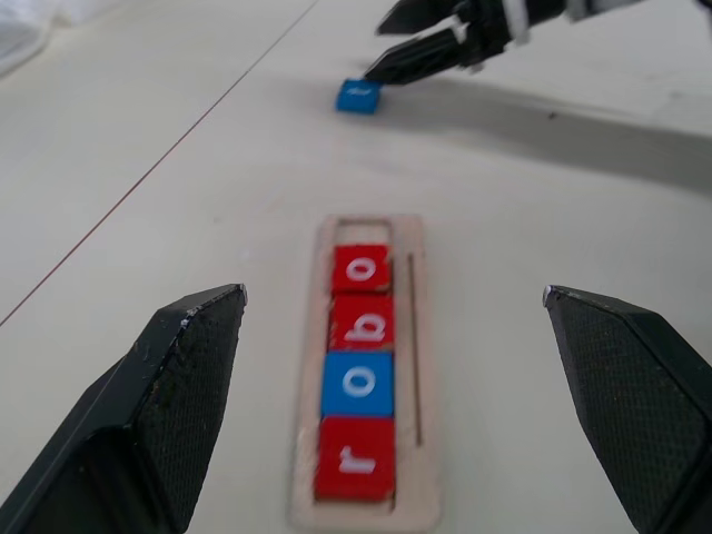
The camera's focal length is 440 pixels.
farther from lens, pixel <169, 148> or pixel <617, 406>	Pixel <169, 148>.
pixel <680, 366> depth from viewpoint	64mm.
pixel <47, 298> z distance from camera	231mm.
